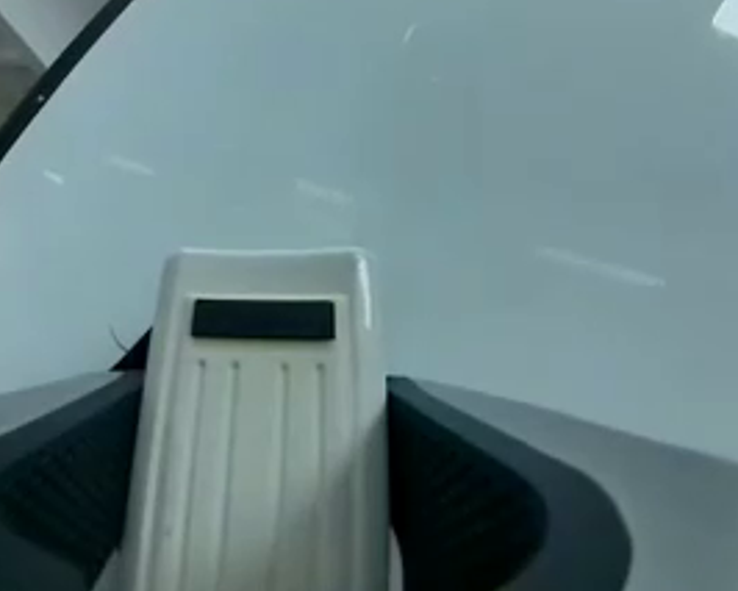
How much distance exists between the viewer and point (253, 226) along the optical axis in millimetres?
135

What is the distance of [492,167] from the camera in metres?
0.14

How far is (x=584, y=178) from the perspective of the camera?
0.13m

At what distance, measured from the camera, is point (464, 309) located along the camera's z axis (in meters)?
0.12

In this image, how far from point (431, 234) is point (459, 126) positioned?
44 mm

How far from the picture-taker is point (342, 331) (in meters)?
0.10

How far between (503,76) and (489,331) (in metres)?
0.10

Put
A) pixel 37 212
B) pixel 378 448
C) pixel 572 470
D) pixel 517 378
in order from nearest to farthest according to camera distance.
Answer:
pixel 572 470, pixel 378 448, pixel 517 378, pixel 37 212

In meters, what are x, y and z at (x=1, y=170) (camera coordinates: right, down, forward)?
(-0.179, -0.052, 0.149)

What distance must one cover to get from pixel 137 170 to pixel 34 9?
2.45m

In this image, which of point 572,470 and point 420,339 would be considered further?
point 420,339

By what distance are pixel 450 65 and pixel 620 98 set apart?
2.65 inches

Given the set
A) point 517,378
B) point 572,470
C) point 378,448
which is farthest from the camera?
point 517,378

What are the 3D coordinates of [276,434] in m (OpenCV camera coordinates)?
(-0.018, 0.029, 0.086)

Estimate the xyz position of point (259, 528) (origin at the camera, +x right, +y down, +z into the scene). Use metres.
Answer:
(-0.019, 0.046, 0.080)

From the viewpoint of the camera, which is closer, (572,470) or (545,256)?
(572,470)

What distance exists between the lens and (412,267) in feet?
0.42

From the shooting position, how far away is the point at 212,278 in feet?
0.30

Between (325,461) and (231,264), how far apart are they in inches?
1.86

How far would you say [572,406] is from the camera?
0.12m

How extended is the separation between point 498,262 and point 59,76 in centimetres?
23.5

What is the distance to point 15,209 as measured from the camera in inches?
5.58

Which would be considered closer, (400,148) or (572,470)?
(572,470)
